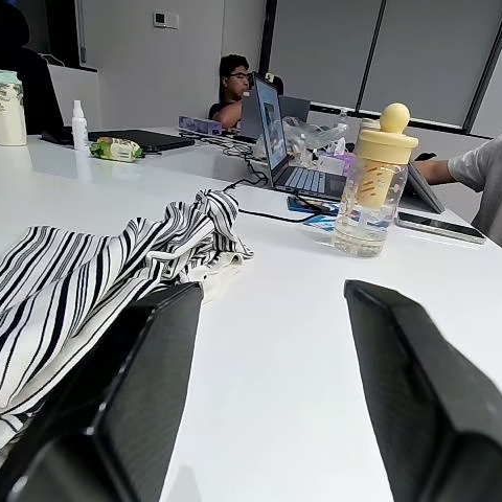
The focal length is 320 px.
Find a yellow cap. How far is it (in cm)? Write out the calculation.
Position in the image: (385, 146)
Endpoints: (383, 162), (395, 104)
Apparent span = √((395 - 383)² + (162 - 104)²) = 59 px
Physical span ≈ 7.0 cm
Distance = focal length × physical span / apparent span = 320 × 7.0 / 59 = 38.0 cm
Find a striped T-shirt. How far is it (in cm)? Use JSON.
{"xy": [61, 282], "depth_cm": 26.4}
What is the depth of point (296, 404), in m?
0.213
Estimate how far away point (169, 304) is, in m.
0.077
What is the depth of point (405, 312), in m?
0.071
